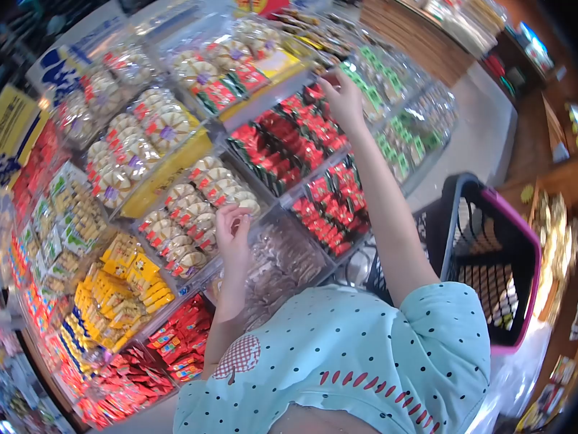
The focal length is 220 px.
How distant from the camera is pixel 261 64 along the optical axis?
45.1 centimetres

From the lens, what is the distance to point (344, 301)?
0.249m

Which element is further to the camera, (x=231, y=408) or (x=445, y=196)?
(x=445, y=196)

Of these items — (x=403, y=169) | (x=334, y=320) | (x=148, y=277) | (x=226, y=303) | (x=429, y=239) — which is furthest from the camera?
(x=403, y=169)

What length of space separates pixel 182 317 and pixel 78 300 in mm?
326

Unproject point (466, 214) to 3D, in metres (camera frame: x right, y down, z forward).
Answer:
(0.505, -0.014, 0.484)

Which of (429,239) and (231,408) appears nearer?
(231,408)

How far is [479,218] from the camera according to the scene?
469mm

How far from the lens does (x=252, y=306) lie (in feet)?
1.724

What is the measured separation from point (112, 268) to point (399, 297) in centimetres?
55.8

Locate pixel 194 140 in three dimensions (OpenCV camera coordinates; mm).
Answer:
(-204, -168, 435)

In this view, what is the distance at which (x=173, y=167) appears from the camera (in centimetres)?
43.9

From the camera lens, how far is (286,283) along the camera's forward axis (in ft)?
1.767

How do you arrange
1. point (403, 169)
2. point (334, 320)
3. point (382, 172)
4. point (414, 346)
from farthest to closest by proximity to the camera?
point (403, 169), point (382, 172), point (334, 320), point (414, 346)

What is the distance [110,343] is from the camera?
0.364 meters

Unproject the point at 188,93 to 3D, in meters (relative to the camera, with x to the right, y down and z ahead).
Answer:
(-0.222, -0.281, 0.411)

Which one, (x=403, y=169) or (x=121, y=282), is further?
(x=403, y=169)

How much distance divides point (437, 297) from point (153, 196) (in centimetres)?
56.5

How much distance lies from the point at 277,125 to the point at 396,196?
31.5 cm

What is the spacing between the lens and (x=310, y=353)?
0.665 ft

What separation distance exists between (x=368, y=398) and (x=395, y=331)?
0.071 metres

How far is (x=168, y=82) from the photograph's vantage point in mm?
400

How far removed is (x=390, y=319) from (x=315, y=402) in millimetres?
111
